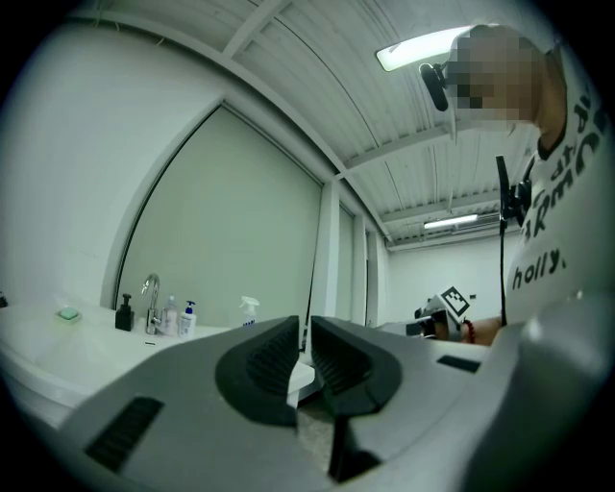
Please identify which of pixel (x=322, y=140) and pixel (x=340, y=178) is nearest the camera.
Between pixel (x=322, y=140) and pixel (x=340, y=178), the lens is nearest to pixel (x=322, y=140).

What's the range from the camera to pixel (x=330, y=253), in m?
Pixel (x=330, y=253) appears at a camera distance of 1.50 m.

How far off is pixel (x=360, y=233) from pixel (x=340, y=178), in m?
A string stretched from pixel (x=340, y=178) to pixel (x=360, y=233) would measure 0.96 m.

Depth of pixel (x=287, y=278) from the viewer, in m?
Measured from the camera, pixel (x=287, y=278) is 1.28 m away.

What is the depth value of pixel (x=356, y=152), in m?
The camera is separated from pixel (x=356, y=152) by 1.63 m.

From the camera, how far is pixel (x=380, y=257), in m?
The camera depth at pixel (x=380, y=257) is 2.84 m.

